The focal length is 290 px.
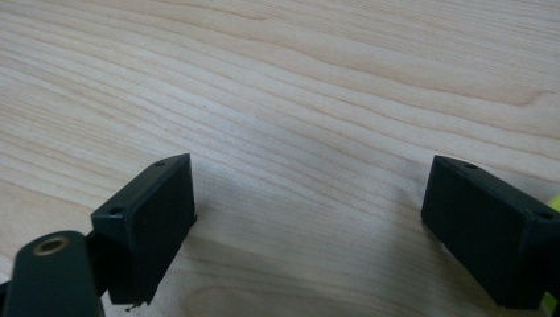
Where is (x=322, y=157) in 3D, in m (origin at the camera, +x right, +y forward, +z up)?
(0.017, 0.111, 0.000)

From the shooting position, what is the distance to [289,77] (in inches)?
5.14

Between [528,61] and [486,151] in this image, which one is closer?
[486,151]

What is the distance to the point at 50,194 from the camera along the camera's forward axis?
0.343 ft

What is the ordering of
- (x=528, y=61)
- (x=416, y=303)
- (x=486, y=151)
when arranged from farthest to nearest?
(x=528, y=61)
(x=486, y=151)
(x=416, y=303)

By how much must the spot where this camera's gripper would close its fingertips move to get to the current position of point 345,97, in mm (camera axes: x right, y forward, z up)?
(20, 13, 33)

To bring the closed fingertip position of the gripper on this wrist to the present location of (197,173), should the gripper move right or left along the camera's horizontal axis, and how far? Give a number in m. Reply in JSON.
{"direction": "left", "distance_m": 0.040}

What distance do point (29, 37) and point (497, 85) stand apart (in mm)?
226

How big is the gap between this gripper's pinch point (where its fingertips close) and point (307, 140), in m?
0.014

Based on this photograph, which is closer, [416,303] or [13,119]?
[416,303]

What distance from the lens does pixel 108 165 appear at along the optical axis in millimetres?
110

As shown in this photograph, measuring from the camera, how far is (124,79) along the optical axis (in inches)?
5.13

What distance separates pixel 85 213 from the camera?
0.102 m

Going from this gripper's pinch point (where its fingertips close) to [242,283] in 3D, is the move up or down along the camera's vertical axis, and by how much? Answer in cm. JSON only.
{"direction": "down", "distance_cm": 3.3}

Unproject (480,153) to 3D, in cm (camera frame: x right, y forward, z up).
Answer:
(7.9, 11.2, 0.2)

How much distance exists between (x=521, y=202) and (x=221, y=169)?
0.290 ft

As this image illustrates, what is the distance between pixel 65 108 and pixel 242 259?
0.332 ft

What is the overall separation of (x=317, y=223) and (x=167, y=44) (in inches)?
4.43

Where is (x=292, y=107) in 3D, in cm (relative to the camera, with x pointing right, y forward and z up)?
(0.6, 12.3, 2.2)

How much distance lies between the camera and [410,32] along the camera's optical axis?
0.144 m

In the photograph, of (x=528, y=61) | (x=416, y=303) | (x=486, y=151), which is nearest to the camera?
(x=416, y=303)

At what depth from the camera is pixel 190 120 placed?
12.0cm

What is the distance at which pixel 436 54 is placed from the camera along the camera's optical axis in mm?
137

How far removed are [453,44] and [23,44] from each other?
0.213 m

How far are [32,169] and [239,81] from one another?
3.49 inches

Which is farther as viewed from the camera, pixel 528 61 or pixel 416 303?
pixel 528 61

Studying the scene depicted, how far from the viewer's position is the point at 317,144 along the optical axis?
4.49 inches
